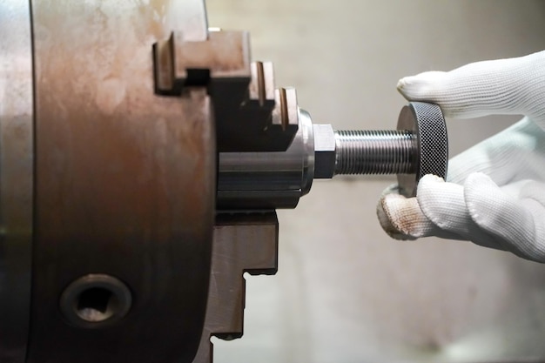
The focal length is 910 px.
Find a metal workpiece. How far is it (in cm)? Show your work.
Location: (335, 159)
Edges: (218, 185), (445, 135)
Apparent span = sqrt((445 - 218)^2 + (185 - 135)^2) = 232 px
Real span: about 12.7 cm
Depth = focal length * real span / apparent span = 910 * 12.7 / 232 = 49.8 cm
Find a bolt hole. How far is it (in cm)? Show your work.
Location: (95, 301)
Edges: (59, 306), (131, 296)
Apparent span = sqrt((131 - 59)^2 + (306 - 296)^2) = 73 px
Real span: about 3.2 cm
Depth = focal length * real span / apparent span = 910 * 3.2 / 73 = 39.9 cm
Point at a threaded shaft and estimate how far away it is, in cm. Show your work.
Location: (375, 151)
Edges: (335, 153), (416, 151)
Apparent span = sqrt((416 - 335)^2 + (153 - 151)^2) = 81 px
Real span: about 4.6 cm
Depth = focal length * real span / apparent span = 910 * 4.6 / 81 = 51.7 cm
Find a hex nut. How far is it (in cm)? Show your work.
Location: (324, 151)
Edges: (324, 124), (326, 178)
Apparent span = sqrt((326 - 324)^2 + (178 - 124)^2) = 54 px
Real span: about 2.9 cm
Depth = focal length * real span / apparent span = 910 * 2.9 / 54 = 48.9 cm
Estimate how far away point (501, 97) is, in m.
0.547
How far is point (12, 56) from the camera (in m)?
0.384
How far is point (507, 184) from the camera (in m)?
0.588
